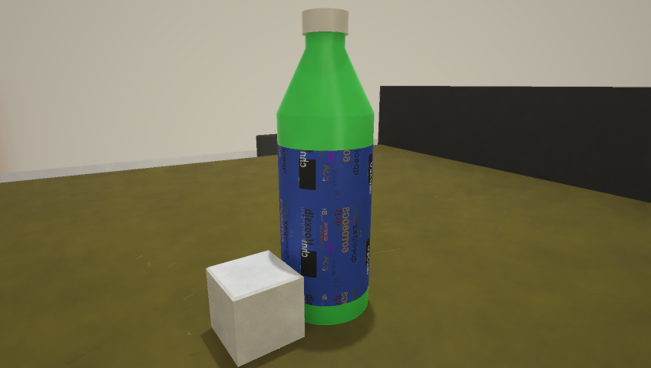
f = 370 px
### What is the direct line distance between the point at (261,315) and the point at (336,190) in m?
0.087

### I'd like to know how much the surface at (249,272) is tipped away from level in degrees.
0

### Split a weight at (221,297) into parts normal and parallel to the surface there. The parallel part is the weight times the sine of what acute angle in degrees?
90

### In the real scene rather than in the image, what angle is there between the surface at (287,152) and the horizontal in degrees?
90

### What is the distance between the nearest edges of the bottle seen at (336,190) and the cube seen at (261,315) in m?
0.005

